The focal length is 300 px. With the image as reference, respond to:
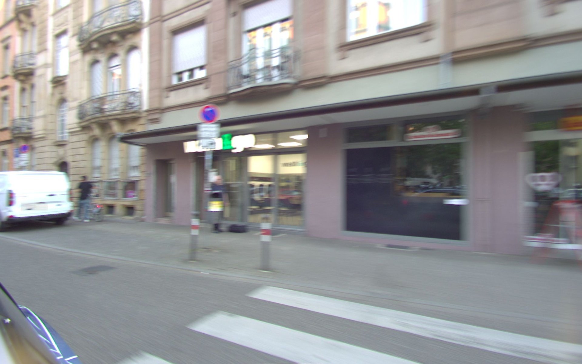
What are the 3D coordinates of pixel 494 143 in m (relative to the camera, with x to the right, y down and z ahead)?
(4.25, -0.74, 6.18)

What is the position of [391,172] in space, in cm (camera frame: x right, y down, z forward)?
(249, -20, 716)

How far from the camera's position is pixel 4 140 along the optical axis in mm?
19416

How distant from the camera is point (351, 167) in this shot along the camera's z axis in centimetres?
770

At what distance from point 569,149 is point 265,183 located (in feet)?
33.9

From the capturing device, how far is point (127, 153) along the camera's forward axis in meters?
13.2

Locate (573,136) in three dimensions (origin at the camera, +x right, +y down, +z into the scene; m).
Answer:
(5.78, -0.87, 6.09)

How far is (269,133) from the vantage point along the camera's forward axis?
31.5 ft

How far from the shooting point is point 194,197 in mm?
10523

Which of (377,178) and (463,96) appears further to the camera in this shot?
(377,178)

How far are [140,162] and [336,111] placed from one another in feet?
28.8

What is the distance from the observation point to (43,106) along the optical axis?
16.5 meters

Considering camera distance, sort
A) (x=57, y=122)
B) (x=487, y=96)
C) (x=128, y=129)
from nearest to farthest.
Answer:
(x=487, y=96)
(x=128, y=129)
(x=57, y=122)

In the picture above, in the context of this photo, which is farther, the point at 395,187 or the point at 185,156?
the point at 185,156

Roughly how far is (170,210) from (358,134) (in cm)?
763

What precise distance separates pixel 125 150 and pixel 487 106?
13.0m

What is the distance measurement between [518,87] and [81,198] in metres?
14.1

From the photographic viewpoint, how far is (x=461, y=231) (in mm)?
6434

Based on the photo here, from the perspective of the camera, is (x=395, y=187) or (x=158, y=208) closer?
(x=395, y=187)

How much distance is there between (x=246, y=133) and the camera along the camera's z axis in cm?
946

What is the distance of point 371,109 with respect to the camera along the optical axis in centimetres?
667

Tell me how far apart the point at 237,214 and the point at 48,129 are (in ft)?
44.4

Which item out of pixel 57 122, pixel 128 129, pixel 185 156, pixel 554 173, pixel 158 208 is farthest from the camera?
pixel 57 122
